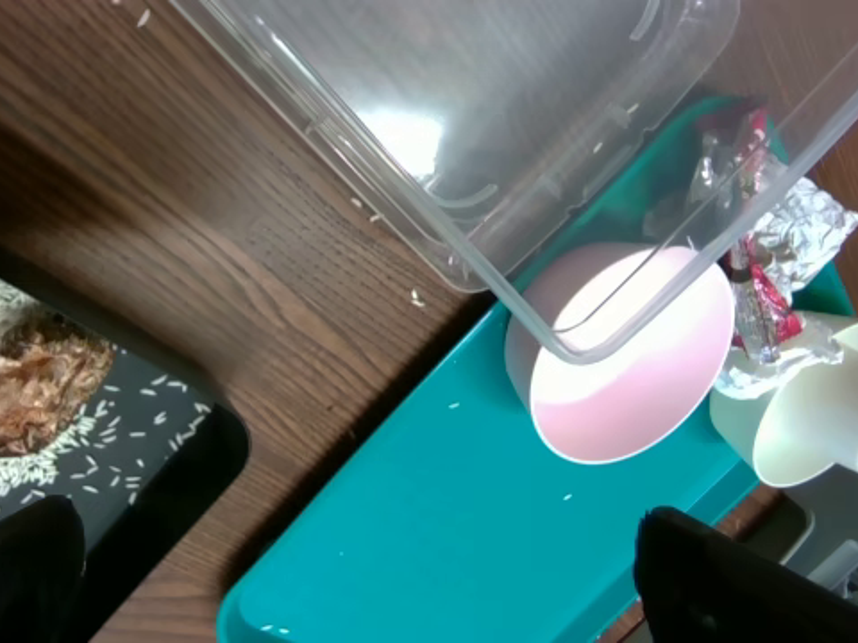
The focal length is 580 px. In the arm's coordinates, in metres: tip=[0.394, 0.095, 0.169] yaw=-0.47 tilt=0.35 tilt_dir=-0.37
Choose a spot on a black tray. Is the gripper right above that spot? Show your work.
Black tray: pixel (193, 465)
Spot straight below the gripper: (219, 243)
Error right in the picture ≈ -0.024 m
Error up in the picture ≈ -0.102 m
Picture right, in the arm's axes = (cos(yaw), sin(yaw)) = (cos(-0.47), sin(-0.47)) = (0.892, -0.453)
Picture up, in the arm's axes = (-sin(yaw), cos(yaw)) = (0.453, 0.892)
Move = error right · picture right + error up · picture up = -0.024 · (0.892, -0.453) + (-0.102) · (0.453, 0.892) = (-0.068, -0.080) m
New position = tip + move = (0.394, 0.095) + (-0.068, -0.080) = (0.326, 0.015) m
Length of the move = √((-0.068)² + (-0.080)²) = 0.105 m
Lined up (within 0.02 m)? 0.105 ≥ 0.02, so no
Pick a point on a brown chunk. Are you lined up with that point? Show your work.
Brown chunk: pixel (40, 377)
Spot straight below the gripper: (219, 243)
Error right in the picture ≈ -0.074 m
Error up in the picture ≈ -0.038 m
Picture right, in the arm's axes = (cos(yaw), sin(yaw)) = (cos(-0.47), sin(-0.47)) = (0.892, -0.453)
Picture up, in the arm's axes = (-sin(yaw), cos(yaw)) = (0.453, 0.892)
Move = error right · picture right + error up · picture up = -0.074 · (0.892, -0.453) + (-0.038) · (0.453, 0.892) = (-0.083, 0.000) m
New position = tip + move = (0.394, 0.095) + (-0.083, 0.000) = (0.311, 0.095) m
Length of the move = √((-0.083)² + 0.000²) = 0.083 m
Lined up (within 0.02 m)? 0.083 ≥ 0.02, so no
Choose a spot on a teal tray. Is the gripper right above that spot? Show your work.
Teal tray: pixel (456, 543)
Spot straight below the gripper: (219, 243)
Error right in the picture ≈ 0.129 m
Error up in the picture ≈ -0.210 m
Picture right, in the arm's axes = (cos(yaw), sin(yaw)) = (cos(-0.47), sin(-0.47)) = (0.892, -0.453)
Picture up, in the arm's axes = (-sin(yaw), cos(yaw)) = (0.453, 0.892)
Move = error right · picture right + error up · picture up = 0.129 · (0.892, -0.453) + (-0.210) · (0.453, 0.892) = (0.020, -0.246) m
New position = tip + move = (0.394, 0.095) + (0.020, -0.246) = (0.414, -0.151) m
Length of the move = √(0.020² + (-0.246)²) = 0.247 m
Lined up (within 0.02 m)? 0.247 ≥ 0.02, so no
